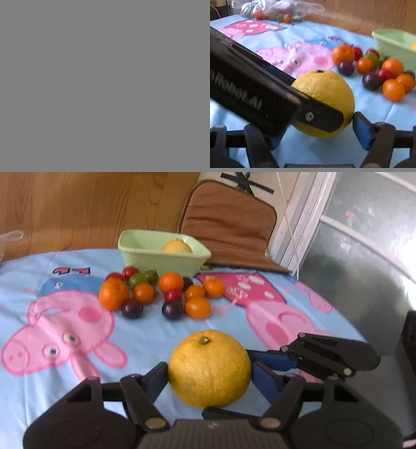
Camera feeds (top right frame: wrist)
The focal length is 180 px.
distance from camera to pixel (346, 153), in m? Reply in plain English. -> From the viewpoint of this photo, pixel (346, 153) is 0.16 meters away.
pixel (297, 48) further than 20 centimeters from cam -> Yes.
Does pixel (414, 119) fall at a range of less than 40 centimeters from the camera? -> Yes.
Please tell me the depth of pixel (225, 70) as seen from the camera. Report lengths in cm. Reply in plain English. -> The range from the camera to pixel (225, 70) is 7 centimeters.
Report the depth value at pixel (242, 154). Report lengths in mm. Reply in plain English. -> Pixel (242, 154) has a depth from the camera of 146 millimeters.
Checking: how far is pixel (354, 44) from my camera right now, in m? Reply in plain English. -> The camera is separated from pixel (354, 44) by 0.44 meters.
